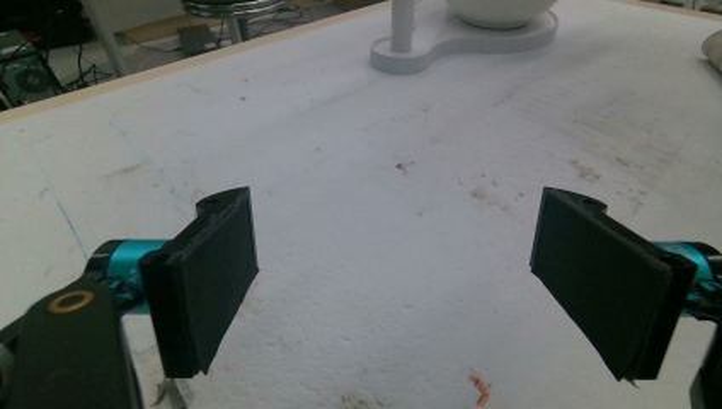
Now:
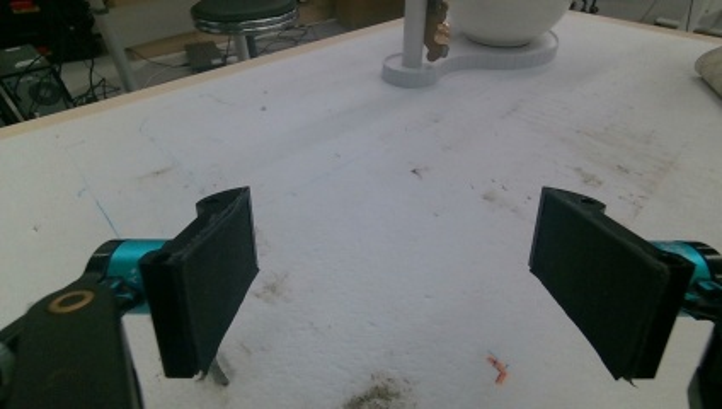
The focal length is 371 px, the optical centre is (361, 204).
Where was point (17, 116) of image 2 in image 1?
[6, 104]
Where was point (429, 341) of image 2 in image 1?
[407, 357]
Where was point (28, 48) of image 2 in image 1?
[14, 34]
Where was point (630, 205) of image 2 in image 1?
[629, 201]
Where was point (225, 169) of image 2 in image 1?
[198, 166]
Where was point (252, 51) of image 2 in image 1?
[244, 35]
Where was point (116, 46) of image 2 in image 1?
[105, 31]
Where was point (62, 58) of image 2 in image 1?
[48, 44]
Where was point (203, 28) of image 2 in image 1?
[192, 11]
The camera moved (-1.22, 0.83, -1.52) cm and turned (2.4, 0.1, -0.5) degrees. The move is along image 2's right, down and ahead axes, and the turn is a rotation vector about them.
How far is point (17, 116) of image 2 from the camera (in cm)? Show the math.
Same point in image 1: (6, 104)
Lens distortion: small
With the camera's turn undone = (6, 104) rotated by (-2.4, -0.1, 0.5) degrees = (9, 117)
Parallax in x = 9 − 17 = -8 px, too small to triangulate
Depth by eye ≈ 124.3 cm
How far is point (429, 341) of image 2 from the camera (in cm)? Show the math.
Same point in image 1: (407, 357)
Lens distortion: small
With the camera's turn undone = (407, 357) rotated by (-2.4, -0.1, 0.5) degrees = (406, 376)
Parallax in y = 376 − 341 = 35 px
Pixels from centre = 376 − 204 = 172 px
Depth = (focal length × move down − pixels from centre × move ahead) ÷ parallax = (371 × 0.83 − 172 × (-1.52)) ÷ 35 = (307.93 − (-261.44)) ÷ 35 = 569.37 ÷ 35 = 16.3 cm
